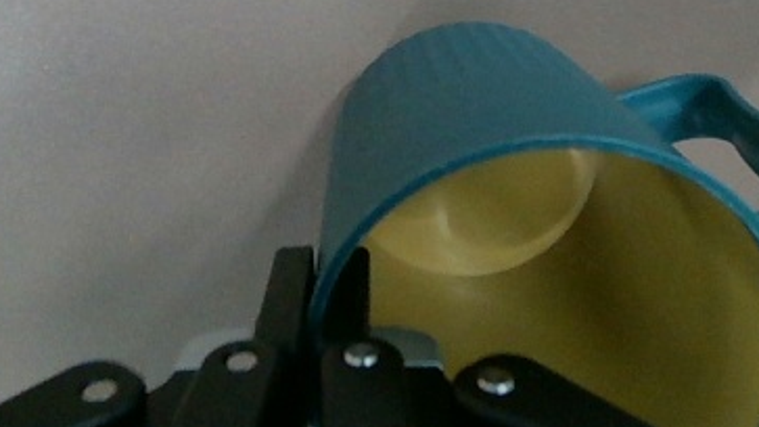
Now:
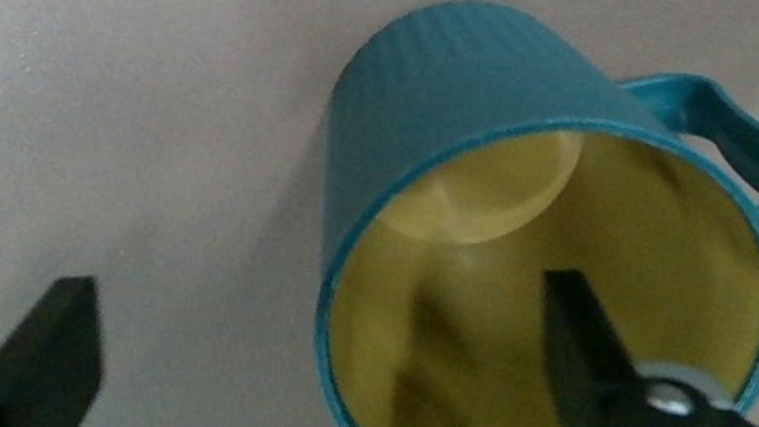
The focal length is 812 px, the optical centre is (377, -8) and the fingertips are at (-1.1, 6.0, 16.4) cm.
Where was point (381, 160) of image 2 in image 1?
[379, 173]
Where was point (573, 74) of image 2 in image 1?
[571, 90]
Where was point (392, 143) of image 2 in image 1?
[390, 157]
